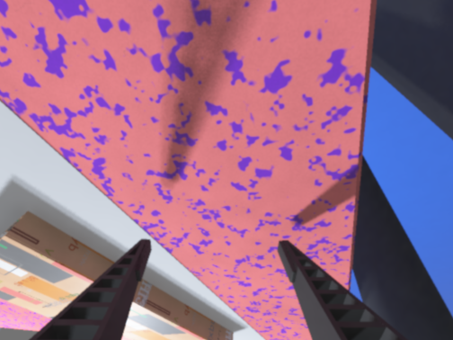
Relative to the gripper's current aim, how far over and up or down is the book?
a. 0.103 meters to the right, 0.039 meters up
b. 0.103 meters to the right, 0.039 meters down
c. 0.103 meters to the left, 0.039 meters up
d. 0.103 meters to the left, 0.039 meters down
d

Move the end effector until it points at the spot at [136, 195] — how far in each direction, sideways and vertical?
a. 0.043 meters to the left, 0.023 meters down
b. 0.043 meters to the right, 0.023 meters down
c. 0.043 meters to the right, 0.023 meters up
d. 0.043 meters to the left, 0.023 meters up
d

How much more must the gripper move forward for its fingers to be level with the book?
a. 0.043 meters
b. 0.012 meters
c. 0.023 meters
c

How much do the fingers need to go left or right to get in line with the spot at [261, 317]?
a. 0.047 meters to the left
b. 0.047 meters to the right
b

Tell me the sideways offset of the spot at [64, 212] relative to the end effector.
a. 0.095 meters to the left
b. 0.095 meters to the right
a

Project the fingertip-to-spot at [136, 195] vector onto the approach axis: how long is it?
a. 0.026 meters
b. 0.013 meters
b

